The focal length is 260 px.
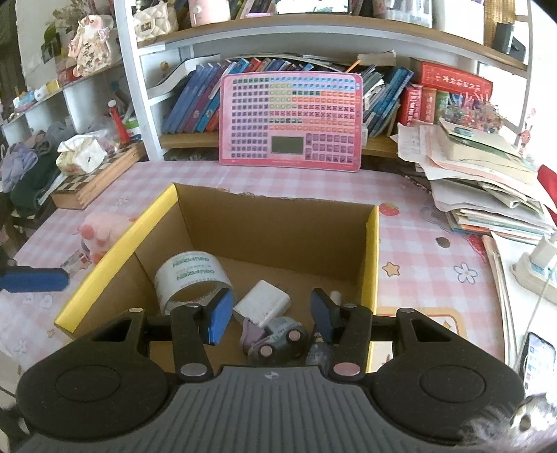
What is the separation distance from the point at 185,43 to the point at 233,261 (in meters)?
0.605

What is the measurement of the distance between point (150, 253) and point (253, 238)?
12.5 cm

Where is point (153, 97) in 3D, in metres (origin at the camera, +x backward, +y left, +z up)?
(-0.566, 0.305, 0.352)

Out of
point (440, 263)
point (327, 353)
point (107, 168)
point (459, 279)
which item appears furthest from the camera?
point (107, 168)

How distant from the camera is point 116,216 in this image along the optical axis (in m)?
0.365

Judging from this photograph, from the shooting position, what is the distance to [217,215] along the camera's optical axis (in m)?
0.310

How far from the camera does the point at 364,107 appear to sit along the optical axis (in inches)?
20.47

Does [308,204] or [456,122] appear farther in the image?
[456,122]

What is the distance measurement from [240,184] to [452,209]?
15.80 inches

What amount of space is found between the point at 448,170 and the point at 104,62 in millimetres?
821

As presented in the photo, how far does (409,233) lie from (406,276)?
9.2cm

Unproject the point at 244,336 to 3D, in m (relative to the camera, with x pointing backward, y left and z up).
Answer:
(-0.236, 0.025, -0.100)

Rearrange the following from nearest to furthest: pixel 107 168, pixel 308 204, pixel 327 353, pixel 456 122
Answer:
pixel 327 353 → pixel 308 204 → pixel 456 122 → pixel 107 168

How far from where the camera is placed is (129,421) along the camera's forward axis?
3.4cm

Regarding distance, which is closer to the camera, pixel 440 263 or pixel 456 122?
pixel 440 263

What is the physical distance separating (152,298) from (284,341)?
6.72 inches

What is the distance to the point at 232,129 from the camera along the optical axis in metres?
0.553

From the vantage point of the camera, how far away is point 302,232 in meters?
0.286

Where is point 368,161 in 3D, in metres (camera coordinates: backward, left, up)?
(-0.549, -0.224, 0.161)

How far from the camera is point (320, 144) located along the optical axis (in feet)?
1.715

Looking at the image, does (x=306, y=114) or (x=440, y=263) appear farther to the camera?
(x=306, y=114)

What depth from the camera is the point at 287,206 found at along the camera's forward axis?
10.66 inches

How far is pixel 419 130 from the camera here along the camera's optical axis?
0.470 metres
